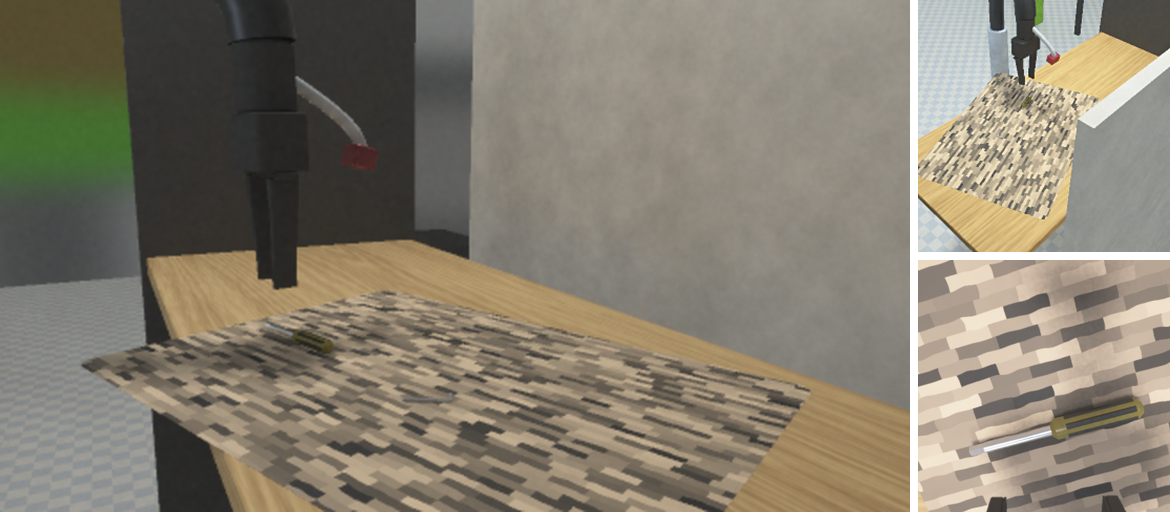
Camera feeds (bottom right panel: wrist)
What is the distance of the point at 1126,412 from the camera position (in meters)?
0.181

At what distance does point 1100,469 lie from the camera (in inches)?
8.19

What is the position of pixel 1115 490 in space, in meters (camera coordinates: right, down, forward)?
(0.052, 0.076, 0.213)

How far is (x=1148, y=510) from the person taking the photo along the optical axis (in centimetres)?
21.9

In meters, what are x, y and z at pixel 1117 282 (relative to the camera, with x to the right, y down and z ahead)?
(0.044, -0.062, 0.174)

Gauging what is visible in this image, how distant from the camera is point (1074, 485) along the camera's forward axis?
0.691 feet

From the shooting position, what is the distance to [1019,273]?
0.558ft

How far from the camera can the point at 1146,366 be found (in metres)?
0.189

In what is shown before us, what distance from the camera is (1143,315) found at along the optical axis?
18.0 centimetres

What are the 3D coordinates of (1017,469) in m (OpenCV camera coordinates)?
(-0.019, 0.059, 0.205)

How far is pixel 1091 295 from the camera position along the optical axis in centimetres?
17.5

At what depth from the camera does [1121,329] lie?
0.182 metres

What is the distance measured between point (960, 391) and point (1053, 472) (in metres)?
0.086
